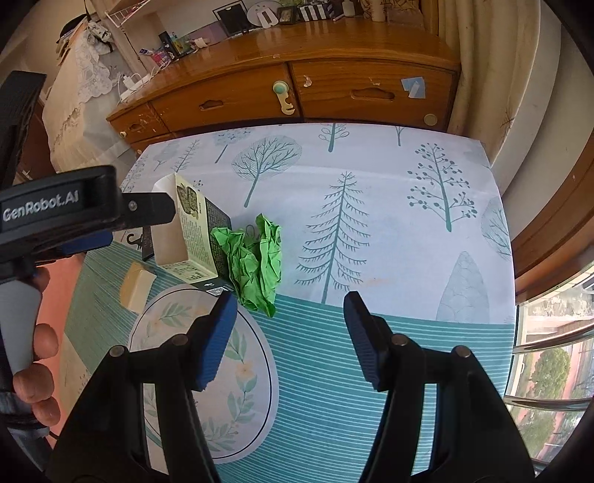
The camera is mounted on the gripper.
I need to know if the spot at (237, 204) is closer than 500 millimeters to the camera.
Yep

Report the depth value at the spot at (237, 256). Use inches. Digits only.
7.4

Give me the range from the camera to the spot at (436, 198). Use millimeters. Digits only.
208

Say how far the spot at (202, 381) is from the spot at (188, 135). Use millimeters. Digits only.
806

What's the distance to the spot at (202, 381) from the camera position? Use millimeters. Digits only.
65

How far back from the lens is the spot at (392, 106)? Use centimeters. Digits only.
38.6

